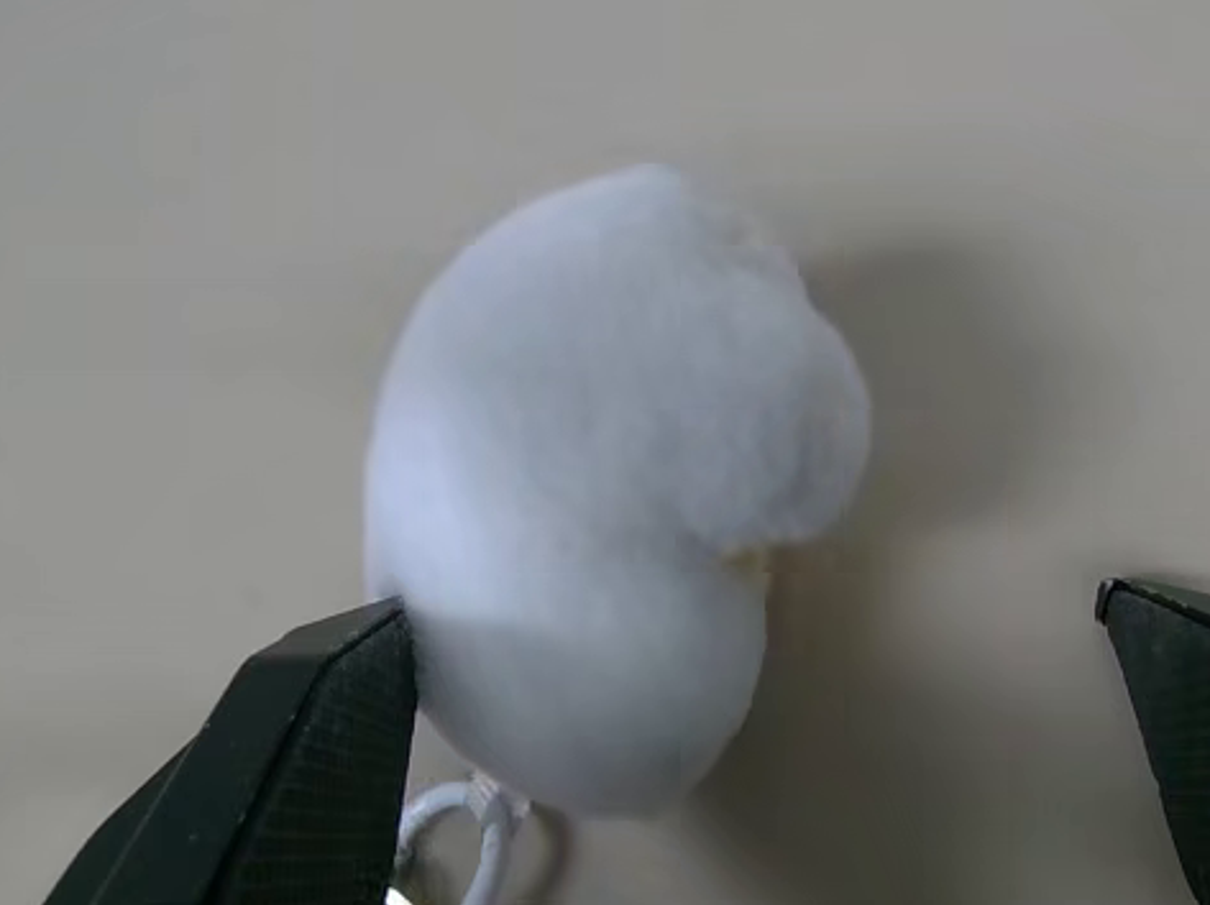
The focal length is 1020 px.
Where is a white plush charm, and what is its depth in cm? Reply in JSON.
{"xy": [602, 494], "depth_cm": 8.5}
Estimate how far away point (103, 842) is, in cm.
6.2
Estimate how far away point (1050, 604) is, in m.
0.11
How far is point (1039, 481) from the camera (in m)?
0.11
